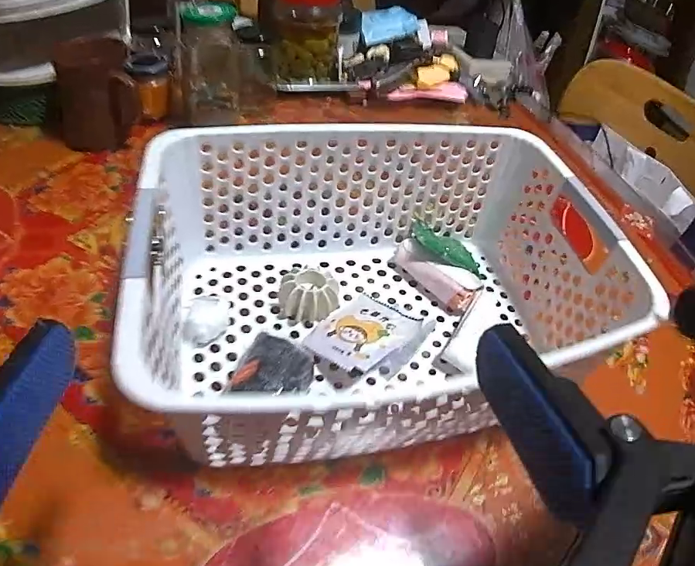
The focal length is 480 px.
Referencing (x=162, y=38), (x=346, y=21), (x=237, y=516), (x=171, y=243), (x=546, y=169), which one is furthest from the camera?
(x=346, y=21)

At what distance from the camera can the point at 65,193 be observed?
1.337 feet

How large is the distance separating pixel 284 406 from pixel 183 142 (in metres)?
0.20

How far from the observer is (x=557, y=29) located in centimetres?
94.9

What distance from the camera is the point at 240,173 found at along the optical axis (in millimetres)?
328

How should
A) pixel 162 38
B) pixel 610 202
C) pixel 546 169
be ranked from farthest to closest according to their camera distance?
1. pixel 610 202
2. pixel 162 38
3. pixel 546 169

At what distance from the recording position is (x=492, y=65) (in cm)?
72.0

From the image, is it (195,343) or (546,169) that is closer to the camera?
(195,343)

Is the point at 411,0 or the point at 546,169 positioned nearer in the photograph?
the point at 546,169

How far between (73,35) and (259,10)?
28.3 centimetres

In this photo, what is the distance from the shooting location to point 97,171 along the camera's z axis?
43.8 centimetres

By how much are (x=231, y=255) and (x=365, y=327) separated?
0.13m

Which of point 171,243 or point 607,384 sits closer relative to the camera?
point 171,243

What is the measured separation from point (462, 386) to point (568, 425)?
0.12 metres

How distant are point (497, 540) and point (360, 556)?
0.292 feet

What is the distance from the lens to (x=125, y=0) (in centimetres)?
49.1

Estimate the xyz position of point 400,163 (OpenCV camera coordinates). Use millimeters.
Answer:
(43, -91, 361)

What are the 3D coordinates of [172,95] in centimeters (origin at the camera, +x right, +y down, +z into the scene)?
(-20.6, -21.9, 50.5)

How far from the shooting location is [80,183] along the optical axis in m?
0.42

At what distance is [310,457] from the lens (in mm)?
257

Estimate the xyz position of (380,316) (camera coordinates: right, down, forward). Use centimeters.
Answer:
(2.4, 2.4, 33.7)

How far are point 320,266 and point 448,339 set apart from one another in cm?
11.8

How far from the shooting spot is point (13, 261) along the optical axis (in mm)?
341
